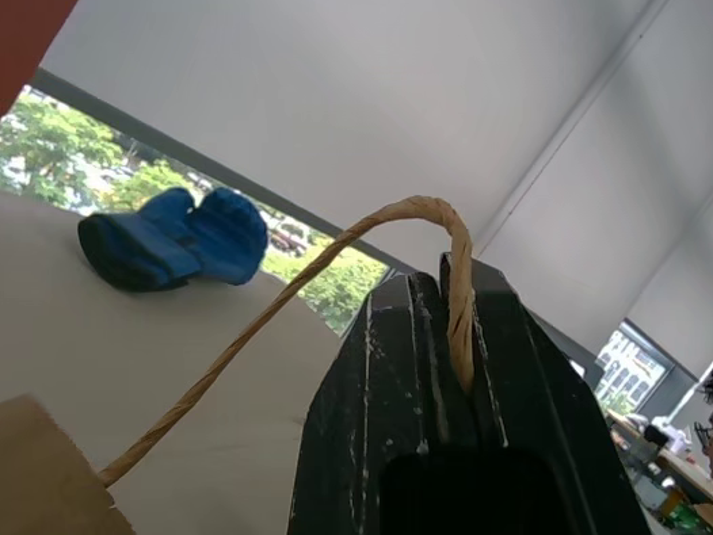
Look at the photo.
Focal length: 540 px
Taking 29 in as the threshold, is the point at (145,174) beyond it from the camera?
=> yes
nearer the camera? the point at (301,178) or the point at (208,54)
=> point at (208,54)
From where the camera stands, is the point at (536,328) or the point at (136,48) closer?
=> point at (536,328)
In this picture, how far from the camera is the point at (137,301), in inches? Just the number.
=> 21.5
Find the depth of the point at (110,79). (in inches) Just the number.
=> 30.3
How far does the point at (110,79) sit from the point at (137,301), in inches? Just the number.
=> 15.7
